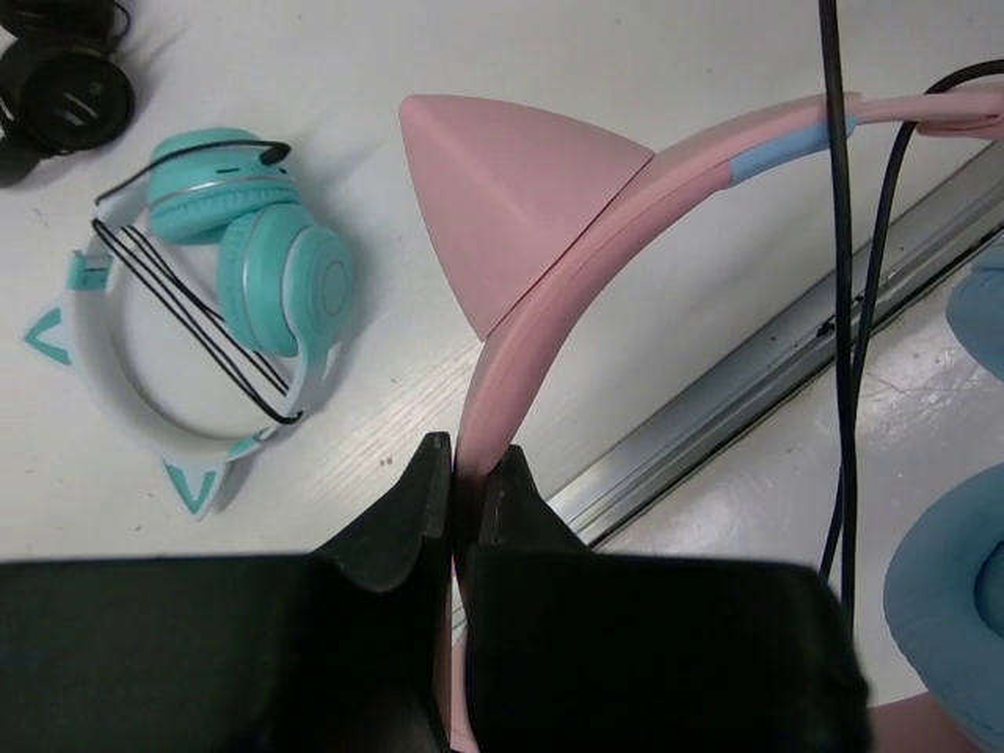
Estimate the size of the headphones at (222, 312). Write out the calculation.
Actual size ≈ 17.5 cm
Edges: (106, 191), (311, 405)
Size in pixels = √((311 − 106)² + (405 − 191)²) = 296 px
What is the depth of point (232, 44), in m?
0.402
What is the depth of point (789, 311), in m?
0.364
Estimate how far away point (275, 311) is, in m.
0.334
